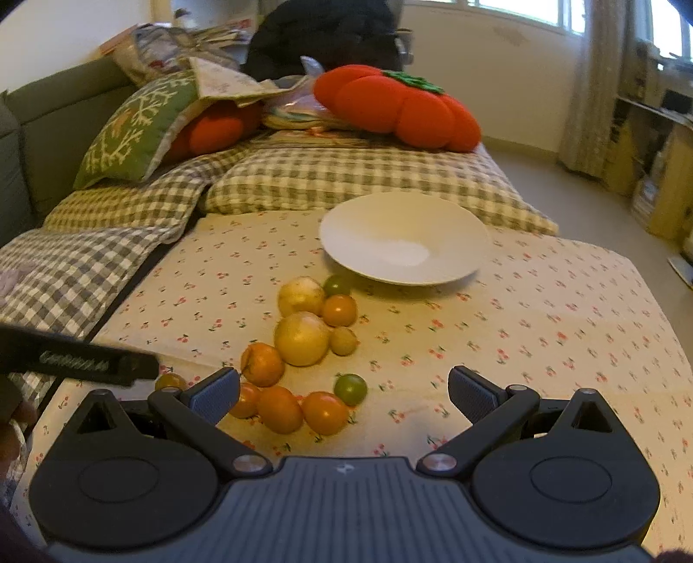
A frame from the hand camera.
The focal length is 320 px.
Would you say the spot at (122, 302) lies more than 40 in from where the camera is?
No
Find which of the spot at (462, 110) and the spot at (363, 306) lies farther from the camera.
spot at (462, 110)
Compute the depth of the spot at (296, 355) in camera coordinates. Answer in inches.
11.0
